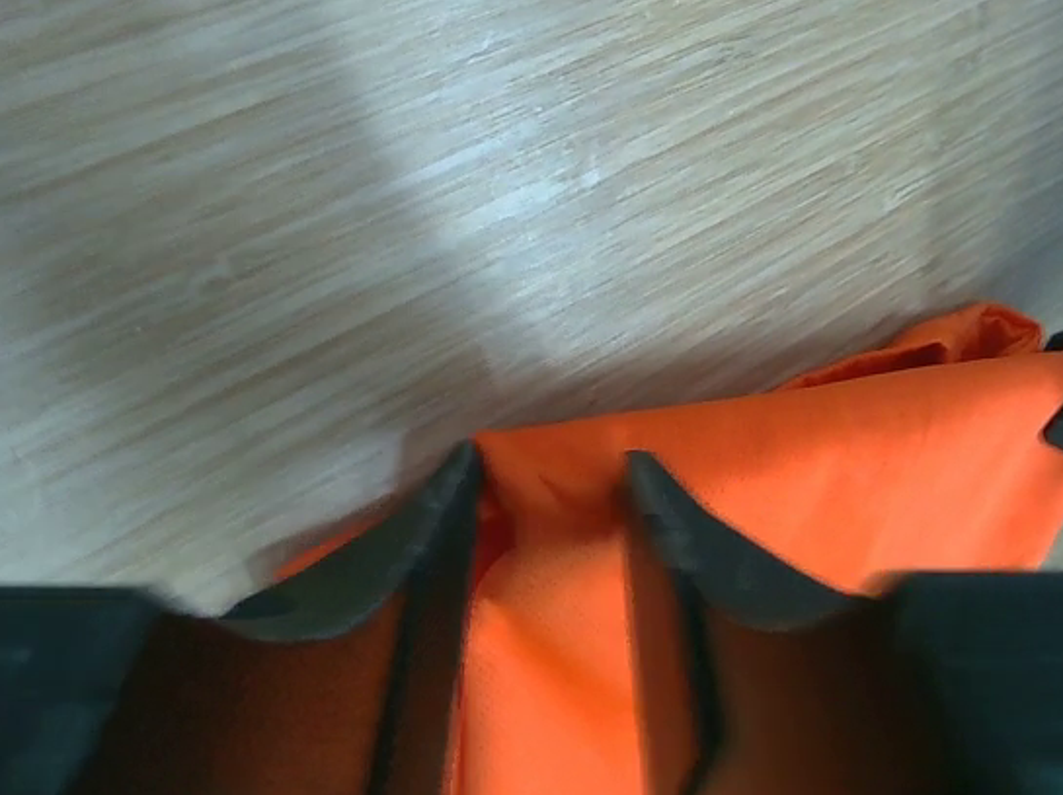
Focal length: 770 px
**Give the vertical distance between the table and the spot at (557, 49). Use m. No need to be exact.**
It's 0.00 metres up.

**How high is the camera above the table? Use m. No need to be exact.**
It's 0.13 metres up.

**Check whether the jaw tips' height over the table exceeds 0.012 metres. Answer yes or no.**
yes

